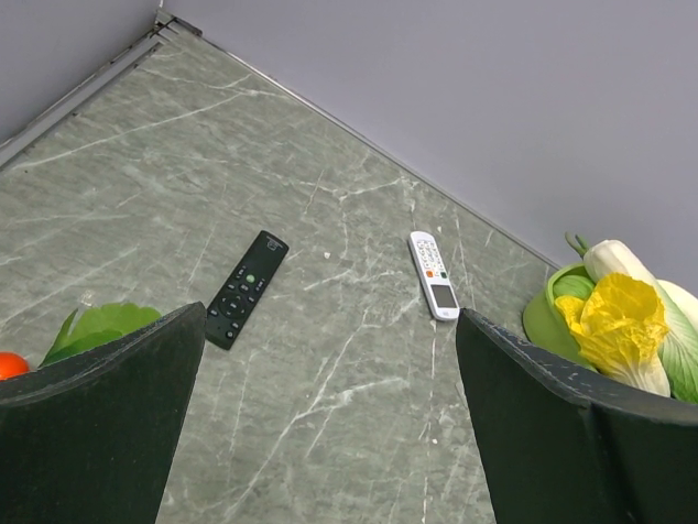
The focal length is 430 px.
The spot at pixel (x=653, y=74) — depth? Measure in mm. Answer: 605 mm
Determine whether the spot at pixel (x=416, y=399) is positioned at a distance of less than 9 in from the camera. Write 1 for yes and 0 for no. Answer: 0
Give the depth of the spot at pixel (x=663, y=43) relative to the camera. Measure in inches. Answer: 22.7 in
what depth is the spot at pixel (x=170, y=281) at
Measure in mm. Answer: 426 mm
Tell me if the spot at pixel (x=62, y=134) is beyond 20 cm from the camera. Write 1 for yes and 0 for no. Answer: 1
